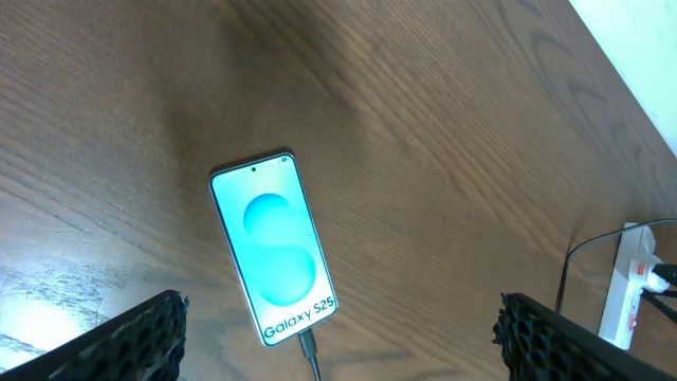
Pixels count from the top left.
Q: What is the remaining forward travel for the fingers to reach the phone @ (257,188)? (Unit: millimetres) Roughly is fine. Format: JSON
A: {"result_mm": 171}
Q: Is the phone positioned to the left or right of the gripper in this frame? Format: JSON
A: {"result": "left"}
